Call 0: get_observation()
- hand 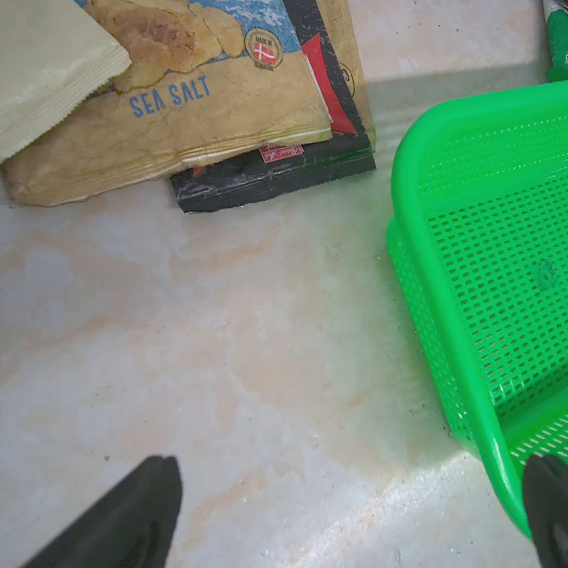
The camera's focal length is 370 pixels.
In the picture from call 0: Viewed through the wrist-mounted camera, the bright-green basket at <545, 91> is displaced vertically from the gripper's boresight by 6.4 cm up.
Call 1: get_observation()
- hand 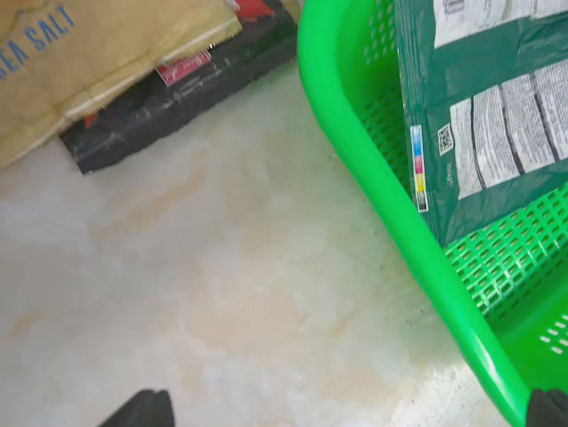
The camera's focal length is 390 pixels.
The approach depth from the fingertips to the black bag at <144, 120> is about 15.8 cm.
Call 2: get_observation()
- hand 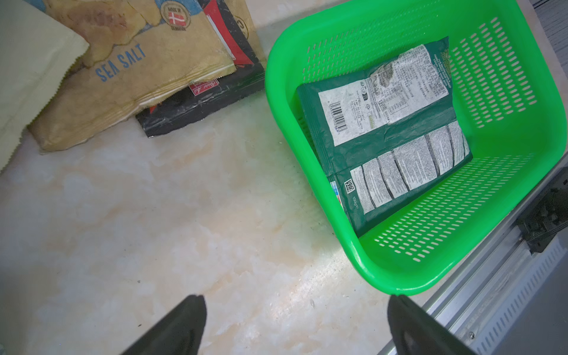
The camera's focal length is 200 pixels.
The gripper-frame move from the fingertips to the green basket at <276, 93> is 1.2 cm left, 7.9 cm up and 12.4 cm forward.
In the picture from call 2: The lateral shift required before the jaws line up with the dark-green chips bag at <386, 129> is 12.5 cm right.
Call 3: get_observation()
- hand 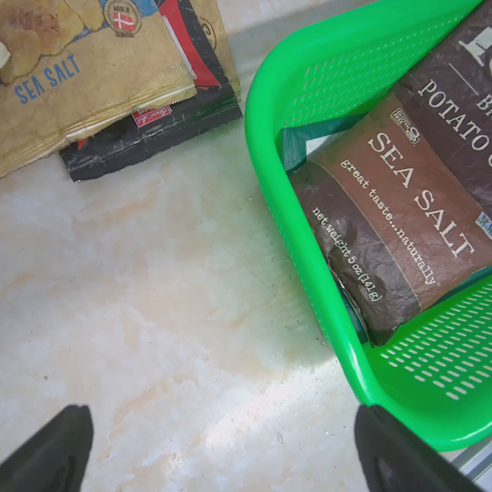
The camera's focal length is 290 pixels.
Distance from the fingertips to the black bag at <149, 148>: 20.2 cm.
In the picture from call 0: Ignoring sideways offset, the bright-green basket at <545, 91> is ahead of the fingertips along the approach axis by 22.3 cm.
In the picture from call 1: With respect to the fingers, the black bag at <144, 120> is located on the left.
